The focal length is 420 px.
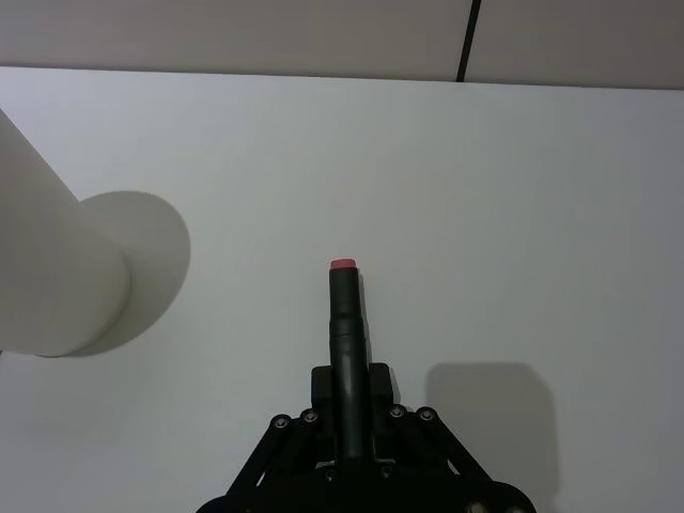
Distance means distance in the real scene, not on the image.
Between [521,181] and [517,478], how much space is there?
0.456ft

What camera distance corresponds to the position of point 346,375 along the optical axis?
149 millimetres

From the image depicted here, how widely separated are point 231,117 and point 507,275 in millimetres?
181

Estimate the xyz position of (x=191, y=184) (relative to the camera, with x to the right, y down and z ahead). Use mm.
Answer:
(-82, -40, 233)

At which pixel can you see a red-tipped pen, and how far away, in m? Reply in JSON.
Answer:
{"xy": [343, 305], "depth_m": 0.158}

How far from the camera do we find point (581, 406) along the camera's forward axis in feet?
0.56

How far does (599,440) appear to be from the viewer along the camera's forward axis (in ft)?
0.54

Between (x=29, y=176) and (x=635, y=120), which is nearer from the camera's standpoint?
(x=29, y=176)

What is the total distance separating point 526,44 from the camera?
0.750 ft

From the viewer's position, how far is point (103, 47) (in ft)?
0.89

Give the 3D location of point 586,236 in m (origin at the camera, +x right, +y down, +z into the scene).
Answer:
(0.119, -0.010, 0.201)

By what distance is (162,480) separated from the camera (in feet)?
0.56

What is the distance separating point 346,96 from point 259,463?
0.690 feet

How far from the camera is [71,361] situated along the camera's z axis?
0.19m

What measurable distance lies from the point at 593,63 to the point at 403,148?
0.12 m

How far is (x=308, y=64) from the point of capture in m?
0.26

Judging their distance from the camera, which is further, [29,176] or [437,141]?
[437,141]

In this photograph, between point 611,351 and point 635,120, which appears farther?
point 635,120
